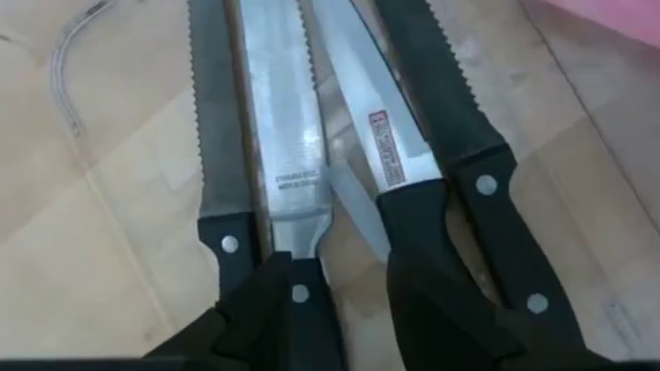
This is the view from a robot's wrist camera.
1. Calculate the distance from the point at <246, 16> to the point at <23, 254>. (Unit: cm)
~12.8 centimeters
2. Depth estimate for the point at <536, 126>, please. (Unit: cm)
That's 14.7 centimeters.
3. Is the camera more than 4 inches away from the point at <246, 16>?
Yep
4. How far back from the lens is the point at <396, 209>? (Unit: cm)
14.0 centimeters or so.
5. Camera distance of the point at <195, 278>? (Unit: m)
The camera is 0.159 meters from the point at <195, 278>.
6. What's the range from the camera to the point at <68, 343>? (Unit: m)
0.164 meters, roughly.
